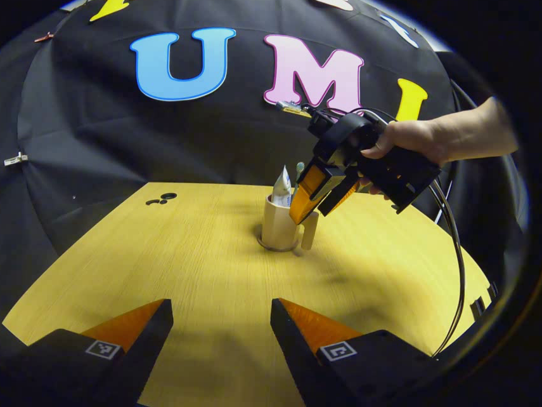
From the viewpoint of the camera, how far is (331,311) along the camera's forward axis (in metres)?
0.263

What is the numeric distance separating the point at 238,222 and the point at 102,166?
517 mm

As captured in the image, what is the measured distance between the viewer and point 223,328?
21.4 cm

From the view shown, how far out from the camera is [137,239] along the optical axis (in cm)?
35.3

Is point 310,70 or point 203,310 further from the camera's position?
point 310,70

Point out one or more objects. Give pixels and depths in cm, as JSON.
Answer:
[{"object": "coaster", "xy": [280, 251], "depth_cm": 39.6}]

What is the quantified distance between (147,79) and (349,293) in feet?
2.500

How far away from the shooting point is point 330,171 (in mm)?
238

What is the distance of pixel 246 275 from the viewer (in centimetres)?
32.3

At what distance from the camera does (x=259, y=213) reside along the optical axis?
0.543 meters

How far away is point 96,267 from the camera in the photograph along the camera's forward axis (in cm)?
24.6

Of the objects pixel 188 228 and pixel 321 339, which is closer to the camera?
pixel 321 339

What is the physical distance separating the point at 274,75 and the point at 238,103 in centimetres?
15.4

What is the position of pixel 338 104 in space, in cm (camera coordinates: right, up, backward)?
(24.8, 37.0, -58.4)

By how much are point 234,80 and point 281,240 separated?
510mm

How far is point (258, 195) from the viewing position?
0.654 metres

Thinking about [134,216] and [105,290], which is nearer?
[105,290]

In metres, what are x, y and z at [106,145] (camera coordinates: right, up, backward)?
(-0.518, 0.232, -0.478)
